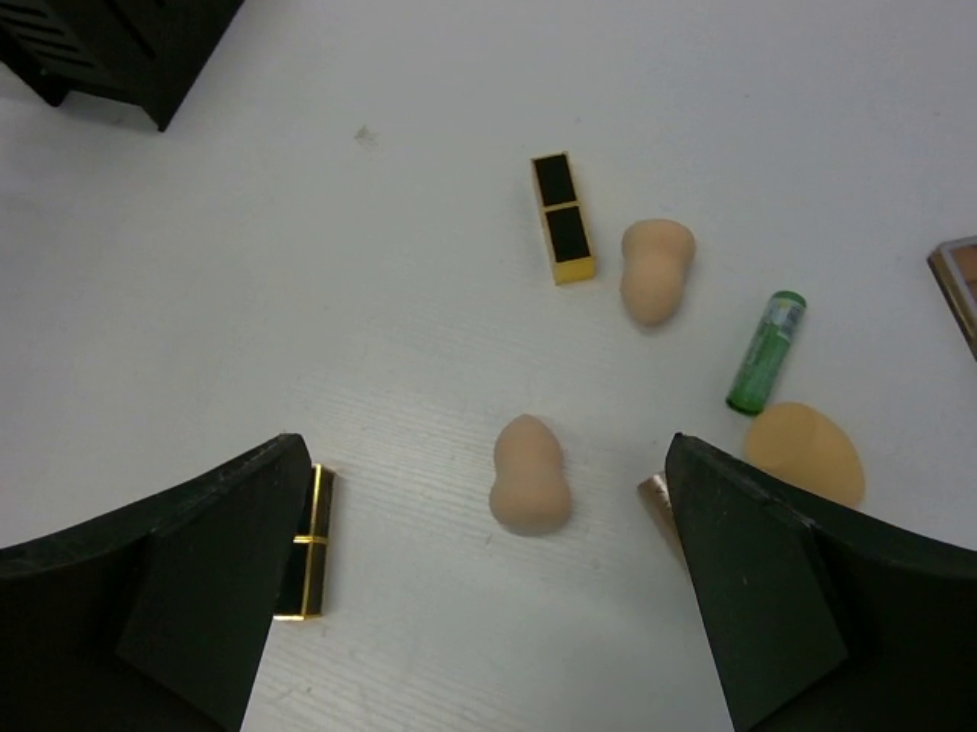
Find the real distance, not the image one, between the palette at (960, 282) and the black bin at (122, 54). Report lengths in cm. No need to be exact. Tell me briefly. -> Straight-line distance, the palette to the black bin: 50 centimetres.
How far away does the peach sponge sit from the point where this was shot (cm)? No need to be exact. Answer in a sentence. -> The estimated depth of the peach sponge from the camera is 28 centimetres.
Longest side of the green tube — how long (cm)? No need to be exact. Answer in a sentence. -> The longest measurement of the green tube is around 7 centimetres.
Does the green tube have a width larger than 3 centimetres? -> No.
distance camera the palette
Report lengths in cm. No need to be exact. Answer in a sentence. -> Judging by eye, the palette is 30 centimetres from the camera.
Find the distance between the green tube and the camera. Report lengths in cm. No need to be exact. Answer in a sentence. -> Measured from the camera, the green tube is 30 centimetres away.
